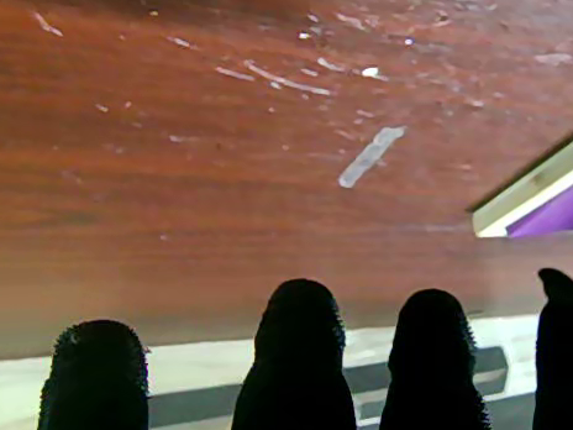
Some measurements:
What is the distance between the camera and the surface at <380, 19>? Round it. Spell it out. eighteen centimetres
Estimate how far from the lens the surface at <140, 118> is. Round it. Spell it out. twenty-three centimetres
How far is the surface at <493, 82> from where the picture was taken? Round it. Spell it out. twenty-two centimetres
